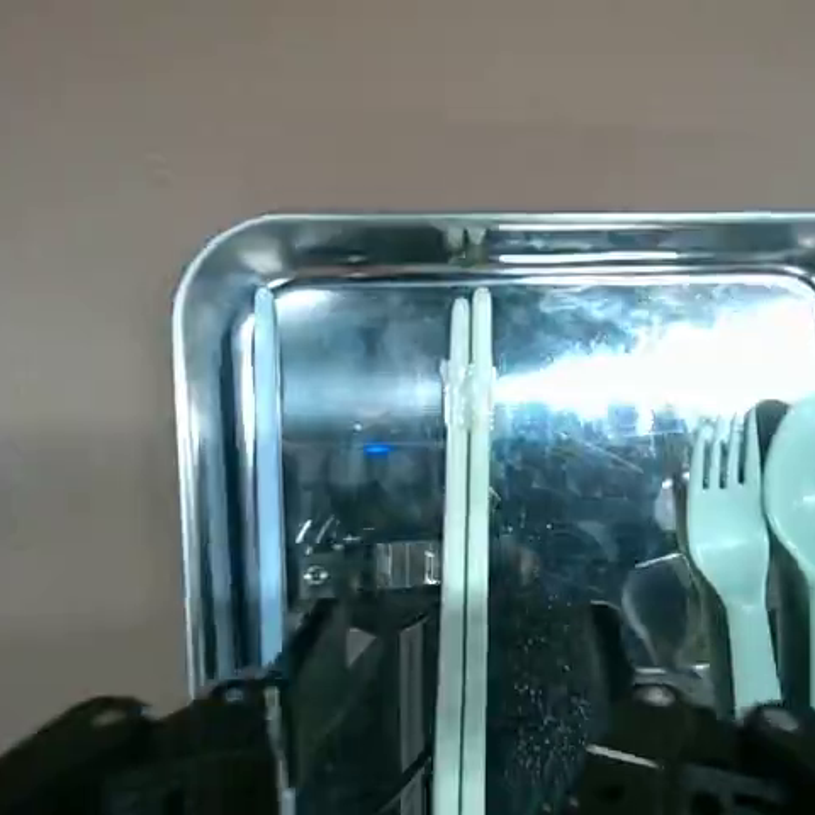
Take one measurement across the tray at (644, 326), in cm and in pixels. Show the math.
Actual size ≈ 16.1 cm
Edge pixels: (549, 217), (558, 784)
Apparent size = √((558 − 549)² + (784 − 217)²) = 567 px
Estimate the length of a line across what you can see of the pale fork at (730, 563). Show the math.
Actual size ≈ 2.3 cm
Edge pixels: (697, 567), (768, 560)
Apparent size = √((768 − 697)² + (567 − 560)²) = 71 px
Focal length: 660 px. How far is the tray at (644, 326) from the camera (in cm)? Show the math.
Distance = focal length × actual size / apparent size = 660 × 16.1 / 567 = 18.7 cm
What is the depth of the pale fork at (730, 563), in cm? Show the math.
Distance = focal length × actual size / apparent size = 660 × 2.3 / 71 = 21.4 cm
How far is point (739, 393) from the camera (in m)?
0.203
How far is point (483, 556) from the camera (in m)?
0.188
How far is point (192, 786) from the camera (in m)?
0.077
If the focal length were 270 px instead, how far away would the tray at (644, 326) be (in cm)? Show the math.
Distance = focal length × actual size / apparent size = 270 × 16.1 / 567 = 7.7 cm
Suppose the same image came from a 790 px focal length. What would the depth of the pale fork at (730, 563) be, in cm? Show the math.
Distance = focal length × actual size / apparent size = 790 × 2.3 / 71 = 25.6 cm
